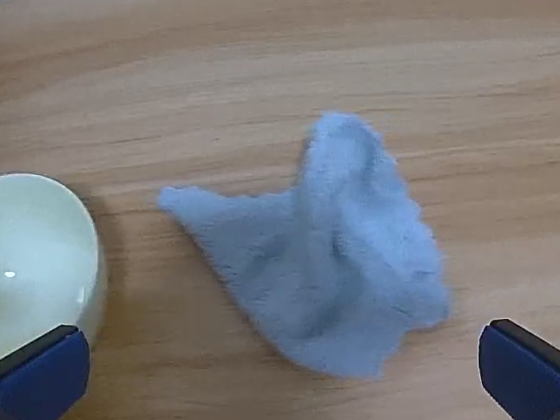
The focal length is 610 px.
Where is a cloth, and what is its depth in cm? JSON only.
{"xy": [321, 256], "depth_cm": 25.8}
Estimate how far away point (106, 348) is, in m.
0.28
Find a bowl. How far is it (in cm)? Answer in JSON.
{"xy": [4, 270], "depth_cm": 28.1}
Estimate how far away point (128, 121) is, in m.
0.36
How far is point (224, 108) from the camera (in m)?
0.36
